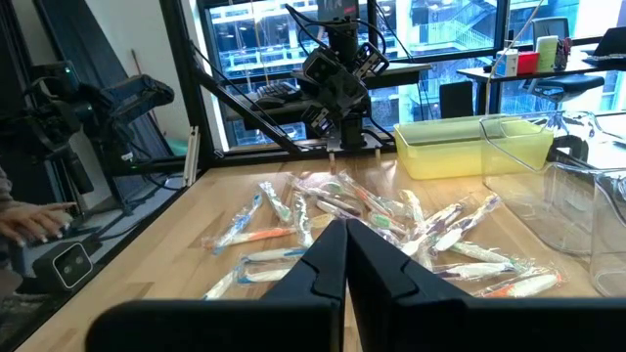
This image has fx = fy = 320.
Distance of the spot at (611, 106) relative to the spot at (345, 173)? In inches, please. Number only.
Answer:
162.2
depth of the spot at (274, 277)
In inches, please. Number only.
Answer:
13.7
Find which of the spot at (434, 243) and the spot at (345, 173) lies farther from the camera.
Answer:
spot at (345, 173)
